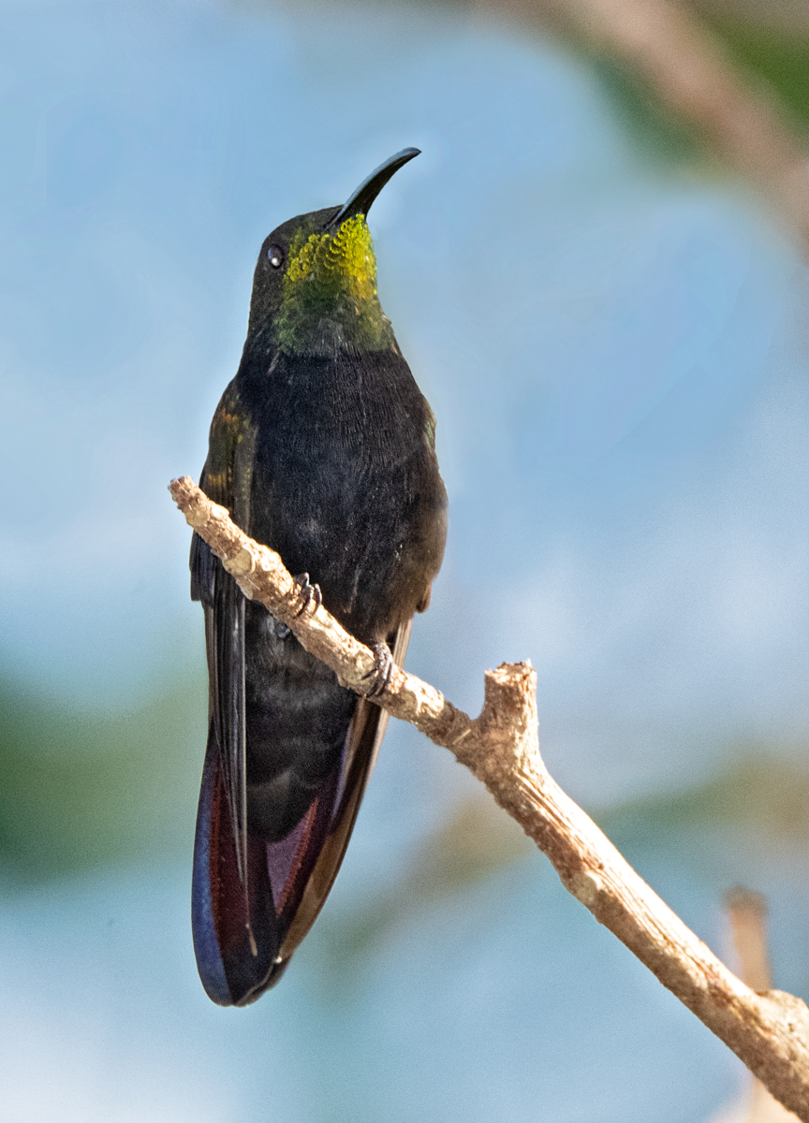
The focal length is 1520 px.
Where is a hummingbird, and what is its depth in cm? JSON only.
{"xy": [346, 552], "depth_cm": 19.3}
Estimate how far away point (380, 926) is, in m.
0.24
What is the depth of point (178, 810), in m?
0.23
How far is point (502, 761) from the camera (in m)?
0.17
